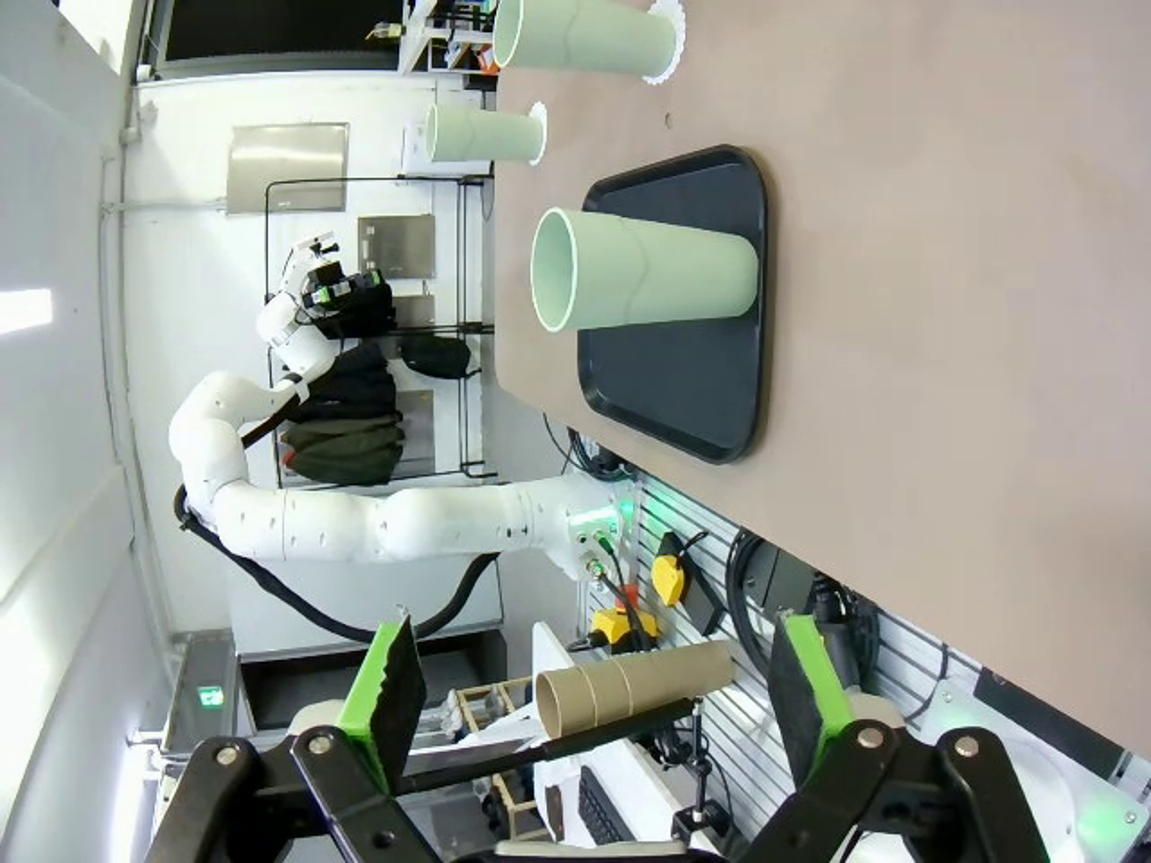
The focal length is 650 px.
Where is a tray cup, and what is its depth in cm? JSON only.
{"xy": [646, 270], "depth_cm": 42.5}
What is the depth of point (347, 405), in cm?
382.0
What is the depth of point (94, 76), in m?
2.745
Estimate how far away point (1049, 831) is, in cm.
34.5
